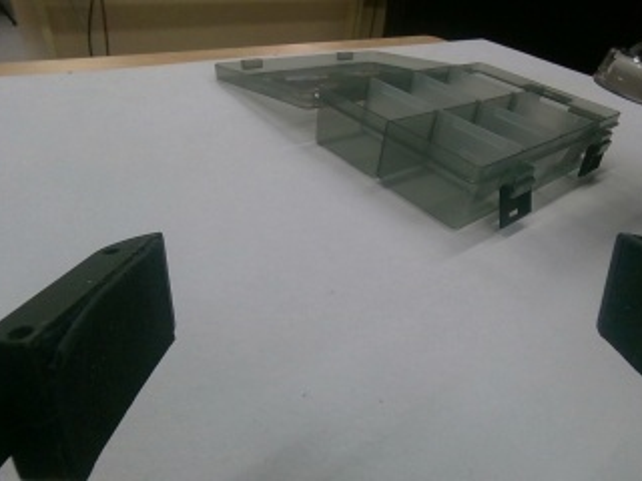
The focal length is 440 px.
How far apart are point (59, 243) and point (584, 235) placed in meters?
0.280

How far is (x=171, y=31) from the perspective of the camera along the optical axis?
146.2 cm

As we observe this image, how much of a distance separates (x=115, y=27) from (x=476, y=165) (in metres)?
1.495

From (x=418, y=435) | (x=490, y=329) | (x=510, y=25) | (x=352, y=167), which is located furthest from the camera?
(x=510, y=25)

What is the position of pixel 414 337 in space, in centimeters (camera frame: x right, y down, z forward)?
(3.8, 4.0, 17.6)

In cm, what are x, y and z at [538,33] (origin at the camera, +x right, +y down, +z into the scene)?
(54.8, -52.3, 106.6)

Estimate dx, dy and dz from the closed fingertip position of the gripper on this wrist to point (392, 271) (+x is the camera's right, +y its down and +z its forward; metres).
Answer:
(0.020, 0.007, 0.095)

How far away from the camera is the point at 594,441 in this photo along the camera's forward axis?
0.146 m

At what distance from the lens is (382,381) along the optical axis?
0.518 ft

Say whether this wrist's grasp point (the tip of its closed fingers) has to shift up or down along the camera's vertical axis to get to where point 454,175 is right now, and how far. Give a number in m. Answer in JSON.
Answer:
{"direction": "up", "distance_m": 0.042}

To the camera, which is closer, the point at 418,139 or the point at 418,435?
the point at 418,435

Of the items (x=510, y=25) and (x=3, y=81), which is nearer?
(x=3, y=81)

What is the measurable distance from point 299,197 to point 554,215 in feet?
0.526

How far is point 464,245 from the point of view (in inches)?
9.08

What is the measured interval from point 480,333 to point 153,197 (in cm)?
17.7

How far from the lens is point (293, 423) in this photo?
14.1 cm

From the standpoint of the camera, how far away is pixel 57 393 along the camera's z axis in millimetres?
58

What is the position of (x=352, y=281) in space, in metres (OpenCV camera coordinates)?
(0.015, 0.019, 0.199)

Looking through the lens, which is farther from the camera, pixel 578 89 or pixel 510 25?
pixel 510 25

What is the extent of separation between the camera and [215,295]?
0.183 meters

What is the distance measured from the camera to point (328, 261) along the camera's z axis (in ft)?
0.685

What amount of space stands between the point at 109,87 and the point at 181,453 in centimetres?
30.9

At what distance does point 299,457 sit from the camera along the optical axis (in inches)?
5.22

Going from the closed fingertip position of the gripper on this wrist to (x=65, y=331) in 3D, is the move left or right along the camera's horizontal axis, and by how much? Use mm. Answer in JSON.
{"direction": "left", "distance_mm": 49}

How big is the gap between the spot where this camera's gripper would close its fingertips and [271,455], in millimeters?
68

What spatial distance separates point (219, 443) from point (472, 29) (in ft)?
4.524

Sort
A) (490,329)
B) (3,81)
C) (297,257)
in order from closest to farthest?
(490,329) < (297,257) < (3,81)
